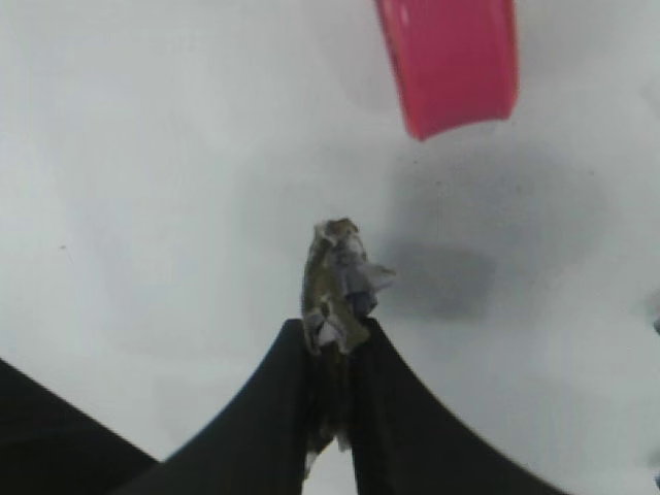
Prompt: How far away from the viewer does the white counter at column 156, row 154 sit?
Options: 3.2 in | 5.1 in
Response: 5.1 in

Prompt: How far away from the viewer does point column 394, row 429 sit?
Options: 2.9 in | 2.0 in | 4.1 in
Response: 2.9 in

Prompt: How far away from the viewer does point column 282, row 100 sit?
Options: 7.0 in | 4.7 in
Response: 4.7 in

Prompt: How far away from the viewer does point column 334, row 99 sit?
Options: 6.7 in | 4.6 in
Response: 4.6 in

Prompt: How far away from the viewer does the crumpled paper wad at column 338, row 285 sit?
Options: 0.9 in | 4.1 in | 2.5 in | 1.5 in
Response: 4.1 in

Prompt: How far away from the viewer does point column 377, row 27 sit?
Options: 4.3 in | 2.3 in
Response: 4.3 in

